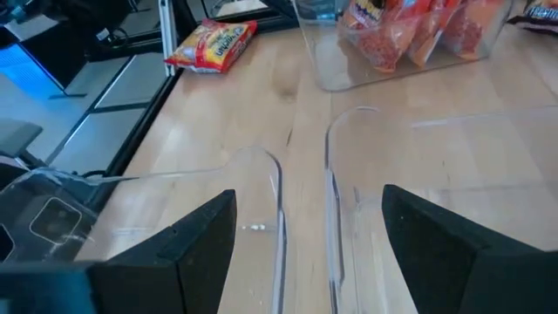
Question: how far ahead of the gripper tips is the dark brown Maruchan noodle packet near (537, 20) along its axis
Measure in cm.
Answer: approx. 28.0 cm

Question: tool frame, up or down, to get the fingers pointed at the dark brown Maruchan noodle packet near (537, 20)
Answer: up

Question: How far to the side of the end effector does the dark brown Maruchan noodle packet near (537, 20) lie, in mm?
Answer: right by 300 mm

